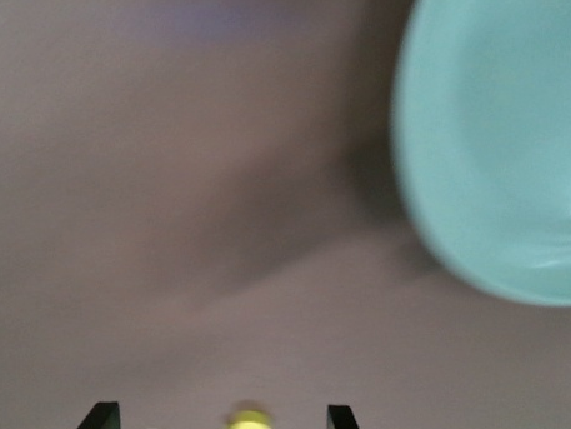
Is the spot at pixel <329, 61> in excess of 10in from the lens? no
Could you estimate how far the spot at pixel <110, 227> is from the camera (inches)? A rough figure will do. The spot at pixel <110, 227> sits about 8in away.
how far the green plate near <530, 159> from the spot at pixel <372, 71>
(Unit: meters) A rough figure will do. It comes to 0.08m.
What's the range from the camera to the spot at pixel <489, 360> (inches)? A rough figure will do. The camera is 11in from the spot at pixel <489, 360>.
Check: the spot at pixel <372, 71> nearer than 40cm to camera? yes
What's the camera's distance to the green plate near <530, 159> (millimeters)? It's 203mm away.
